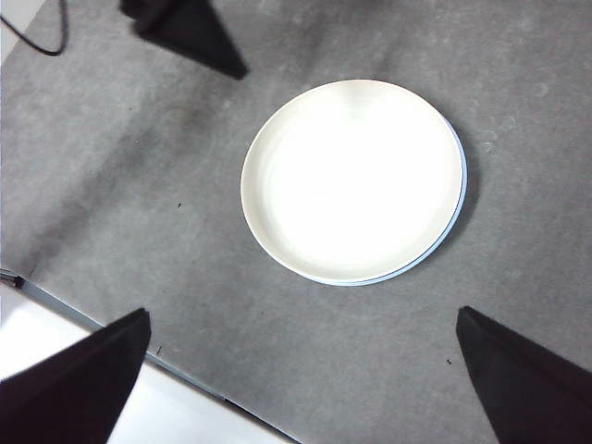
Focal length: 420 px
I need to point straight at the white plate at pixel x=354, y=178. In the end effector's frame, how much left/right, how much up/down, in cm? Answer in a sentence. The alignment correction needed for the white plate at pixel x=354, y=178 in the gripper's own frame is 5.0 cm to the right and 3.6 cm down.
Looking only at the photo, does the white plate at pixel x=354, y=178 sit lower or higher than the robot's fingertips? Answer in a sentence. The white plate at pixel x=354, y=178 is higher in the photo.
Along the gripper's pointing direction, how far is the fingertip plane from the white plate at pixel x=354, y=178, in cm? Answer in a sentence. The approach depth from the fingertips to the white plate at pixel x=354, y=178 is about 29.1 cm.
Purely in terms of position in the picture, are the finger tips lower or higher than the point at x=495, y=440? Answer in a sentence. In the picture, the finger tips appear higher than the point at x=495, y=440.
